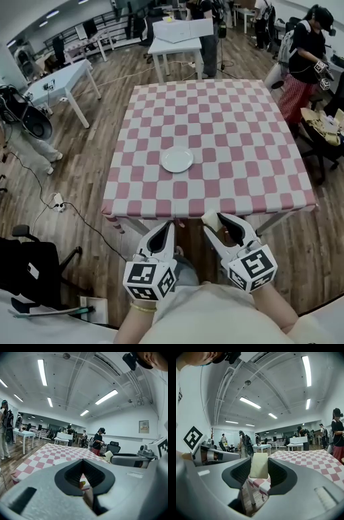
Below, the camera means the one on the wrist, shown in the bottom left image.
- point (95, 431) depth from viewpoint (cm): 417
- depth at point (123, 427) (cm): 221
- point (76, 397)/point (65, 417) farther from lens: point (65, 417)
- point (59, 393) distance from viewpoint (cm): 249
